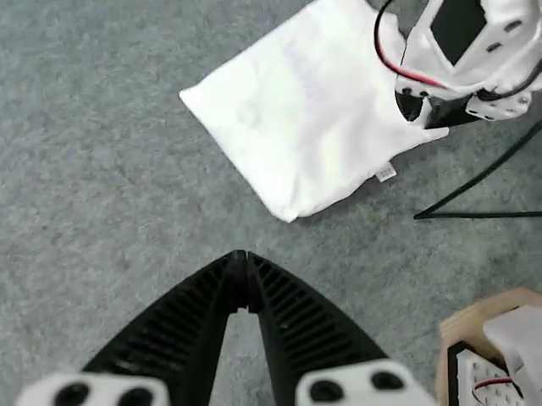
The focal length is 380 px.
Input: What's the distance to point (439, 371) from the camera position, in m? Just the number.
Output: 0.299
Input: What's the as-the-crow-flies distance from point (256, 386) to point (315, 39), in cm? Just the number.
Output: 29.4
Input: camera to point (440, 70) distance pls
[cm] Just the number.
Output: 21.4
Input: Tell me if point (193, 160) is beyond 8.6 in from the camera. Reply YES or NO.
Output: YES
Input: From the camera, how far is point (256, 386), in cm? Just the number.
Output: 30.2
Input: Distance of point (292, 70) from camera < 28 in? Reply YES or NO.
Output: YES
